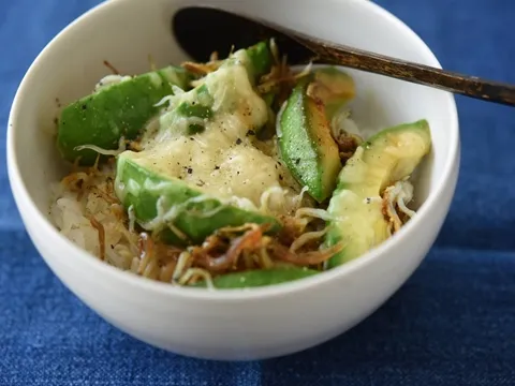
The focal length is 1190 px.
1. Work out how far the melted cheese is from the camera's viewpoint. Answer in a sentence.
The melted cheese lies at roughly 355 millimetres from the camera.
2. How far is the food in bowl from me, looking through this camera? Answer in a sentence.
In camera coordinates, the food in bowl has a depth of 345 millimetres.
3. Find the real distance, not the image one, between the point at x=475, y=280 and the avocado slice seen at x=177, y=206. Answer in a sentence.
A string stretched from the point at x=475, y=280 to the avocado slice seen at x=177, y=206 would measure 115 millimetres.
4. What's the depth of the avocado slice seen at x=177, y=206 in this frame? Answer in a sentence.
Relative to the camera, the avocado slice seen at x=177, y=206 sits at a depth of 327 millimetres.
5. Tell me if the point at x=189, y=213 is farther away than the point at x=475, y=280. Return a boolean.
false
6. How far is the food in bowl seen at x=231, y=172 located from the point at x=107, y=114? Answer in a sentence.
In the real scene, the food in bowl seen at x=231, y=172 and the point at x=107, y=114 are separated by 48 millimetres, point to point.
